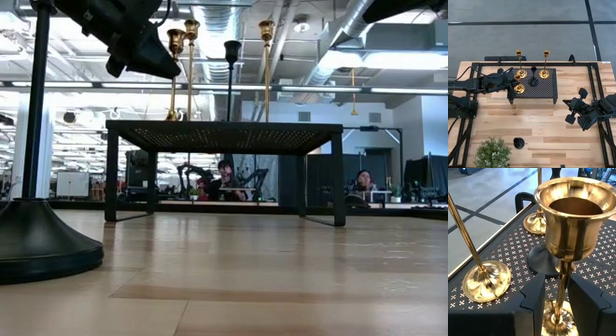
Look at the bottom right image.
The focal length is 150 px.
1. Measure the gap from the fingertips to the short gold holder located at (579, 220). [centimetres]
~5.5 centimetres.
